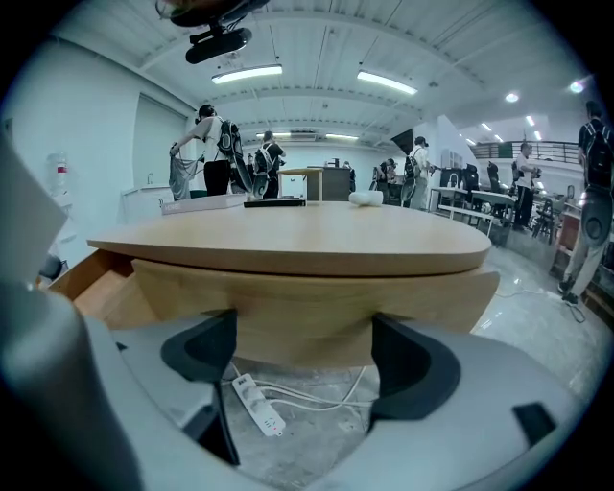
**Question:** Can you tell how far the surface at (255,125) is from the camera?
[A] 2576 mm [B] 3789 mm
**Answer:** B

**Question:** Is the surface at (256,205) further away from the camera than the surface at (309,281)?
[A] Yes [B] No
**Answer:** A

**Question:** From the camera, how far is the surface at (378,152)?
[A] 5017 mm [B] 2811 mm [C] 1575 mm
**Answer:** A

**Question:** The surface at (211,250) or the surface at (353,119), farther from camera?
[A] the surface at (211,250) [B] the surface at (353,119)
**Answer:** B

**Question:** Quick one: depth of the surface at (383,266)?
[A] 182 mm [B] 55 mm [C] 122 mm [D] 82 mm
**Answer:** D

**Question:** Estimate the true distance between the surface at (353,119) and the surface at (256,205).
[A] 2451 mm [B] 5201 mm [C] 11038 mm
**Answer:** B

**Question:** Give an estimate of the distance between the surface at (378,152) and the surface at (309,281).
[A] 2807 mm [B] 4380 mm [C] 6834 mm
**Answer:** C

